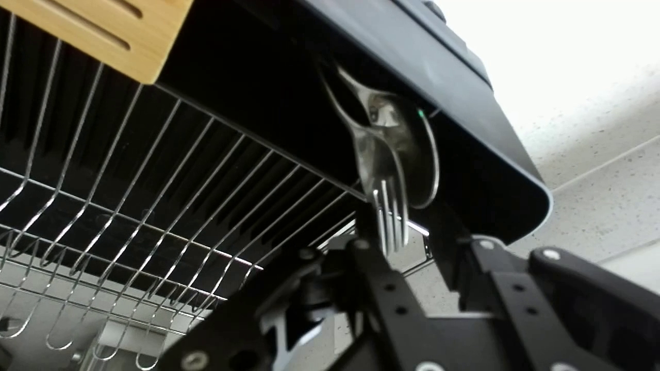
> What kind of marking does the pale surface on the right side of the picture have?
It is covered in small darker speckles.
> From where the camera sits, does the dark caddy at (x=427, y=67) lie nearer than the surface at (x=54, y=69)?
yep
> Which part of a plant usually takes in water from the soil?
The roots
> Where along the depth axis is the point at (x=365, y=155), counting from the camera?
Around 0.157 m.
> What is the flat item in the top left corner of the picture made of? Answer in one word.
Wood
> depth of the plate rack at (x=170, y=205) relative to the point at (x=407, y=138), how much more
The plate rack at (x=170, y=205) sits 0.206 m further back.
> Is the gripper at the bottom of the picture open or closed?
It looks open
